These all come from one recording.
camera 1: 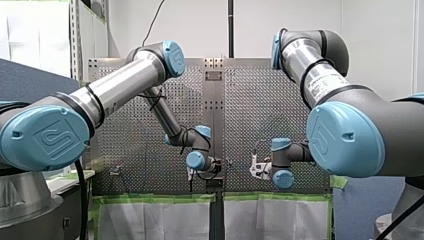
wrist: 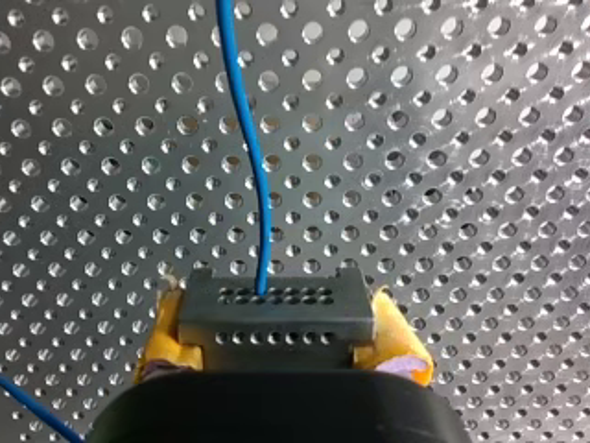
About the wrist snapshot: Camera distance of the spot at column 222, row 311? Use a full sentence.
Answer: As far as I can tell, the spot at column 222, row 311 is 11.9 centimetres from the camera.
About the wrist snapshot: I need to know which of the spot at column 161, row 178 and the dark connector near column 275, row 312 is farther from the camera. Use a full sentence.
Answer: When the spot at column 161, row 178 and the dark connector near column 275, row 312 are compared by camera distance, the farther is the spot at column 161, row 178.
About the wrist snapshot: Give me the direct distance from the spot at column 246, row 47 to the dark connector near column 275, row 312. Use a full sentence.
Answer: The straight-line distance between the spot at column 246, row 47 and the dark connector near column 275, row 312 is 16.4 centimetres.
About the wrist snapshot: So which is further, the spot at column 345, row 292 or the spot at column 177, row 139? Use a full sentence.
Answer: Of the two, the spot at column 345, row 292 and the spot at column 177, row 139, the farther is the spot at column 177, row 139.
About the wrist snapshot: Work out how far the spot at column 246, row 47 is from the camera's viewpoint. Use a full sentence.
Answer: The spot at column 246, row 47 appears at a camera distance of 24.9 centimetres.
